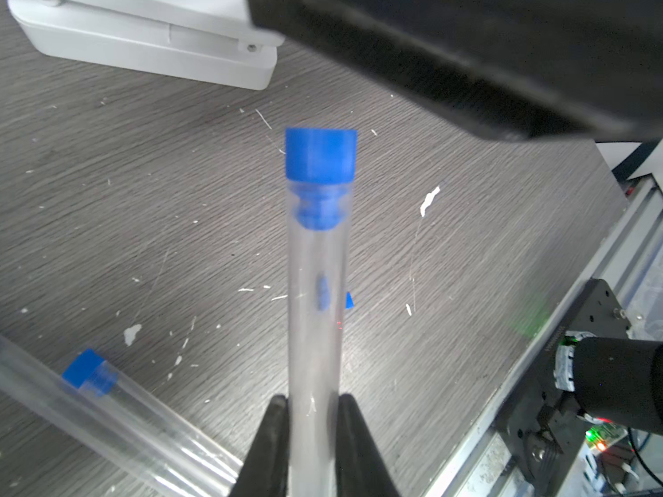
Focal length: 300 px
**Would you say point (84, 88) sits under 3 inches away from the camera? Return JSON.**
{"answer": false}

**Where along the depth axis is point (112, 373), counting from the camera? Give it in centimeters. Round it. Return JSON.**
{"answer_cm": 14}

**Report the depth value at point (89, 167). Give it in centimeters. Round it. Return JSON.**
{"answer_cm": 16}

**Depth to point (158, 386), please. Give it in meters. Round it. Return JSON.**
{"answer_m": 0.15}

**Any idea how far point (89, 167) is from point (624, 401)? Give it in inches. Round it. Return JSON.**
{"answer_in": 15}

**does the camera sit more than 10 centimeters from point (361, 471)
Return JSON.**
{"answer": false}

